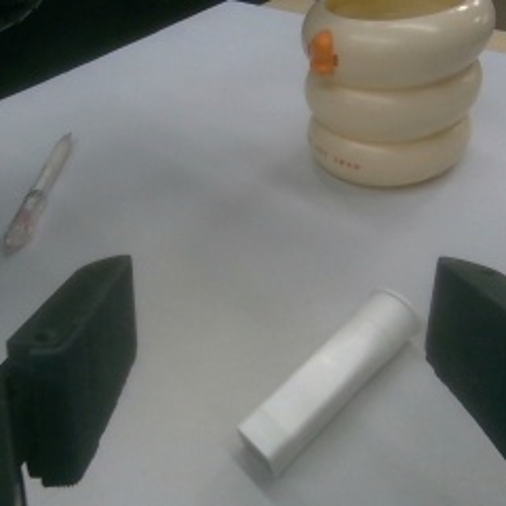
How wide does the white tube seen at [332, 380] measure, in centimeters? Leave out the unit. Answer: 2.2
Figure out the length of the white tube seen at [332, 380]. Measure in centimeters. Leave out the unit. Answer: 8.8
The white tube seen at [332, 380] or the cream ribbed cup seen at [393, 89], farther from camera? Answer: cream ribbed cup
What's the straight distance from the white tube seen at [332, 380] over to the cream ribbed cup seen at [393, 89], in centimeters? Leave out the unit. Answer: 15.5
